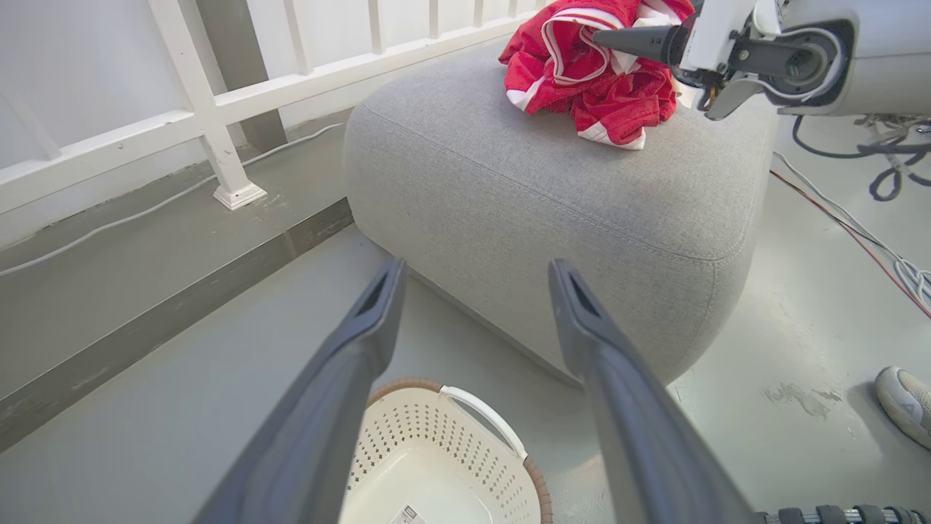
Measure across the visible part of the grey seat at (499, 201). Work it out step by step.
Real size: about 51.1 cm
Edge pixels: (345, 171), (752, 252)
Size in pixels = sqrt((752 - 345)^2 + (252 - 171)^2) = 415 px
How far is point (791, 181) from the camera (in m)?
1.071
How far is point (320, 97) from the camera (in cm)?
92.2
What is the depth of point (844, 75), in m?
0.181
